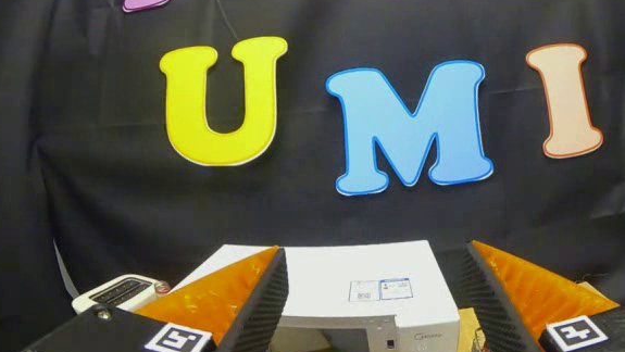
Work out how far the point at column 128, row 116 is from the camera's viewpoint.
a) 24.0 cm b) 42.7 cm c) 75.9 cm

c

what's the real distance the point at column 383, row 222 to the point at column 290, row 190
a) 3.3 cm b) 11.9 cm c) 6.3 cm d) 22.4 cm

d

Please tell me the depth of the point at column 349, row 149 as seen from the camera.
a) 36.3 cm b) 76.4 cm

b

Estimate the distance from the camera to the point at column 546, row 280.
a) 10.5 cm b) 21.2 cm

a

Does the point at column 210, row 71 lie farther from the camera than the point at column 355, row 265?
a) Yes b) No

a

